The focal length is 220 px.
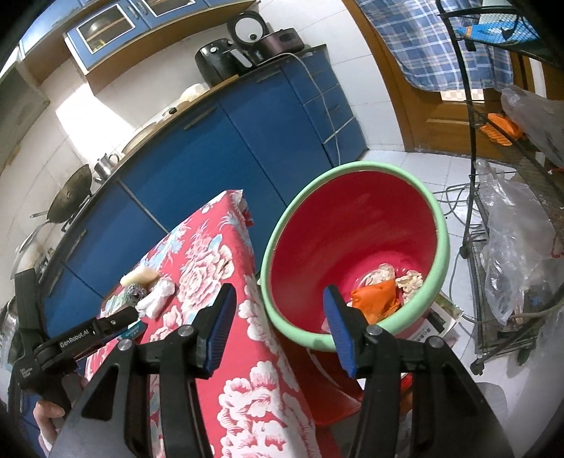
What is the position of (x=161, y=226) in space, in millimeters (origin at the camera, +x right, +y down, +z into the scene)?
(-434, -28, 709)

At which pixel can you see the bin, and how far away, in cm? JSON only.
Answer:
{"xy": [356, 240], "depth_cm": 40.5}

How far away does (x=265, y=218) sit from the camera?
0.98 metres

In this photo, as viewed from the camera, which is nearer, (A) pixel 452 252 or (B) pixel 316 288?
(B) pixel 316 288

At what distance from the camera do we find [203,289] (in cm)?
27.2

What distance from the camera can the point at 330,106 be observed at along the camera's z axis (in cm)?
105.5

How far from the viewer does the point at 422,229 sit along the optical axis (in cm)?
26.7

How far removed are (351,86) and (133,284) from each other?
4.595 ft

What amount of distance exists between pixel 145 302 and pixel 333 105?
126.7 cm

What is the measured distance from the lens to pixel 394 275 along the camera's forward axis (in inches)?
15.36

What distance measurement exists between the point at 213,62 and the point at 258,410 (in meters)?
1.23

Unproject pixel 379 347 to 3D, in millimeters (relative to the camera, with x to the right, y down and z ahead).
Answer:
(36, 41, 65)

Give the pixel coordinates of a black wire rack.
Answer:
(472, 129)

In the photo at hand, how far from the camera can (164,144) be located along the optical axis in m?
0.64

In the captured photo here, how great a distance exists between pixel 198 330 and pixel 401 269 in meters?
0.43

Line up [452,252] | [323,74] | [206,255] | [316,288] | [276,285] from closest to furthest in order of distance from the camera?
1. [276,285]
2. [206,255]
3. [316,288]
4. [452,252]
5. [323,74]

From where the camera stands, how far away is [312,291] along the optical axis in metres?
0.39

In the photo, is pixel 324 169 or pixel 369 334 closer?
pixel 369 334

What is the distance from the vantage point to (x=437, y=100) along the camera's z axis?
727 millimetres
